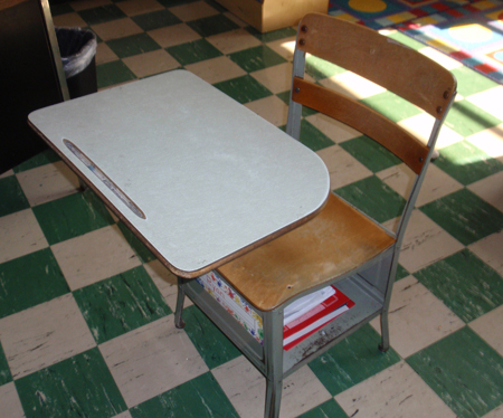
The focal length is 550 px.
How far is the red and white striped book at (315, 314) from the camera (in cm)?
163.9
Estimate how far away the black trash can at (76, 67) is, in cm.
254.3
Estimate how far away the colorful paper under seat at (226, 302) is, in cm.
157.7
